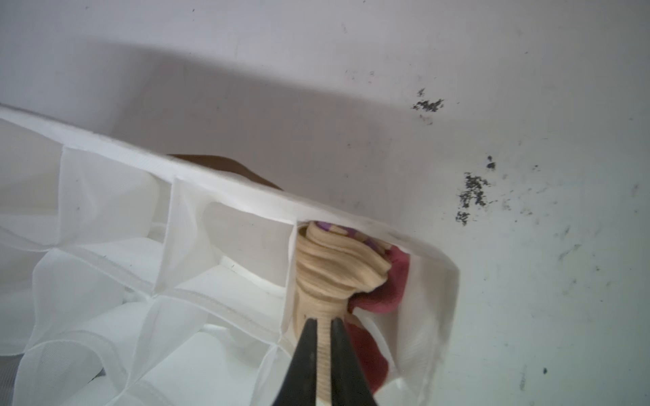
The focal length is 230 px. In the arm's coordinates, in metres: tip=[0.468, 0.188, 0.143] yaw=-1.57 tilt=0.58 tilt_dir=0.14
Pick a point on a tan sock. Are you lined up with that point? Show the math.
Tan sock: at (334, 268)
Where the gripper would land: (327, 299)
Offset right in the image ≈ 0.004 m
Offset up in the image ≈ 0.017 m
Image right, in the arm's axes = (cos(yaw), sin(yaw)) = (cos(-1.57), sin(-1.57)) = (0.001, -1.000)
Image up, in the arm's axes = (-sin(yaw), cos(yaw)) = (1.000, 0.001)
Move = offset right × image right + offset up × image up = 0.004 × (0.001, -1.000) + 0.017 × (1.000, 0.001) = (0.017, -0.004) m
Goal = tip + move = (0.468, 0.188) + (0.017, -0.004) = (0.485, 0.184) m
Distance to move = √(0.017² + (-0.004)²) = 0.017 m
Lined up (within 0.02 m)? 0.017 < 0.02, so yes
